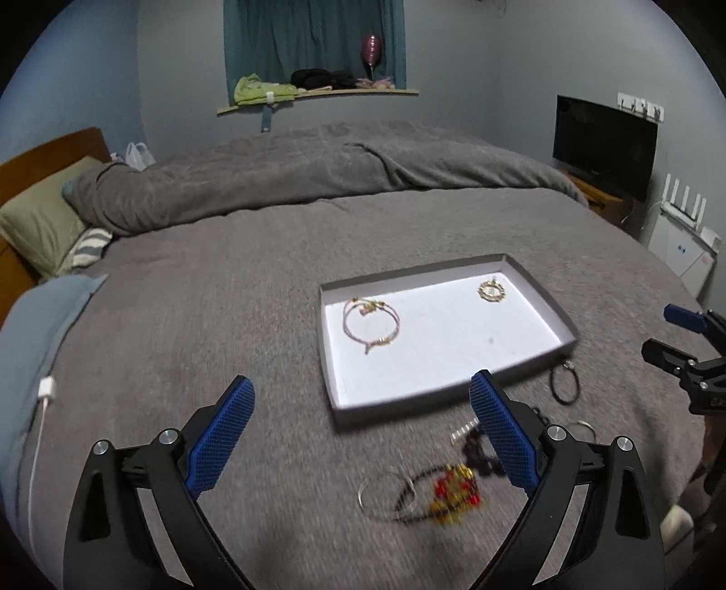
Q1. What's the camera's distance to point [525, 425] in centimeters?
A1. Roughly 7.2 cm.

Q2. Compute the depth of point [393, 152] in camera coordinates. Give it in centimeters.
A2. Roughly 72.3 cm.

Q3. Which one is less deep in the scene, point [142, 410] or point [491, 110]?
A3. Point [142, 410] is closer.

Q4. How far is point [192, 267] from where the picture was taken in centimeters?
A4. Somewhere near 49.1 cm.

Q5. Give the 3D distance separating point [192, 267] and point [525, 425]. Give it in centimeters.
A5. 58.9 cm or so.

